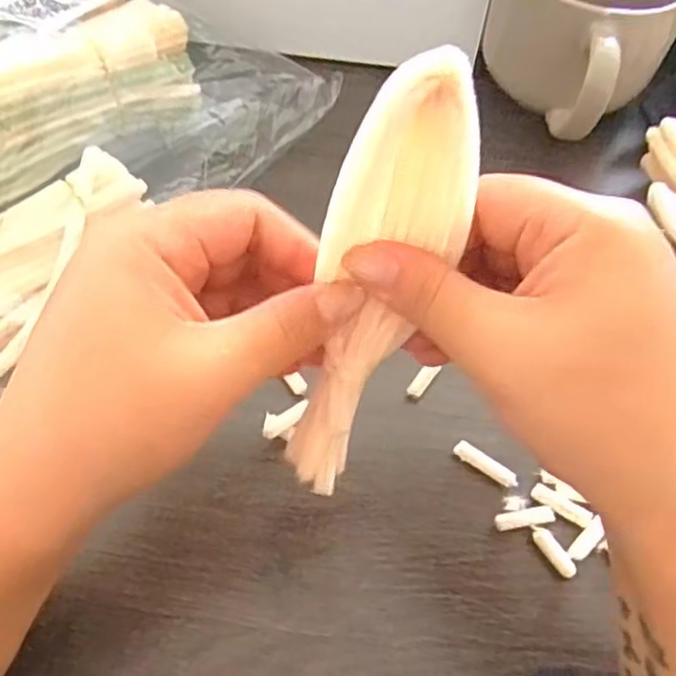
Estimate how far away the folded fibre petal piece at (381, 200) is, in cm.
21.2
